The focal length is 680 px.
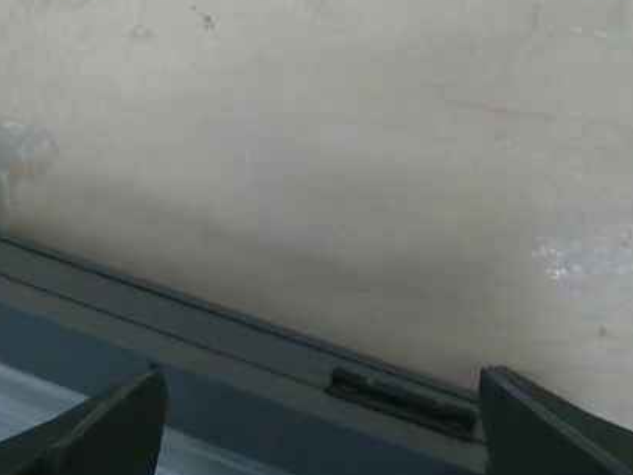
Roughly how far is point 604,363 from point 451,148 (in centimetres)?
9.2

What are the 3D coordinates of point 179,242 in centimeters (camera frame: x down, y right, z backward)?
(0.2, -5.3, -26.5)

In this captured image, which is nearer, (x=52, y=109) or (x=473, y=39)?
(x=473, y=39)

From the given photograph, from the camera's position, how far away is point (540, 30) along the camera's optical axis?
233 millimetres

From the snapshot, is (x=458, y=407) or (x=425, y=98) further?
(x=425, y=98)

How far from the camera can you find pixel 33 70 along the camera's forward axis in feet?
0.90

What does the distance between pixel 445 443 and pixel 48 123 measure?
0.656 ft

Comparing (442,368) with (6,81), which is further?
(6,81)

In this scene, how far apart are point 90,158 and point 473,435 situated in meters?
0.18

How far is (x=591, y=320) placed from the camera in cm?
23.6

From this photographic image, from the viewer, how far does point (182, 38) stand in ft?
0.85

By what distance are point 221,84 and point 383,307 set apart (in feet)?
0.34

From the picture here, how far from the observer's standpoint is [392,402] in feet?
0.64

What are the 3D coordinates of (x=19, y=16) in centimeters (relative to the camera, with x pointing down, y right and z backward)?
(-9.0, -12.1, -27.4)

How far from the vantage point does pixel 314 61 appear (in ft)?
0.82

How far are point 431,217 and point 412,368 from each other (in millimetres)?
56

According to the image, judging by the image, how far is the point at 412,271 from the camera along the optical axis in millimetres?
247

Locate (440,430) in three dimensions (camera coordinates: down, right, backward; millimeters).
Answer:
(51, 33, -180)

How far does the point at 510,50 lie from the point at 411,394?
12.5 centimetres

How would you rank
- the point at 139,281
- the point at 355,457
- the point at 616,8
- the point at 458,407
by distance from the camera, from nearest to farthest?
1. the point at 355,457
2. the point at 458,407
3. the point at 616,8
4. the point at 139,281

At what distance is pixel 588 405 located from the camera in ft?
0.78

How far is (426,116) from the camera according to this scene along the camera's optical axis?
24.3cm

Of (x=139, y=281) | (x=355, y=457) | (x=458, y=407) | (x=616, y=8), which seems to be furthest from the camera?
(x=139, y=281)
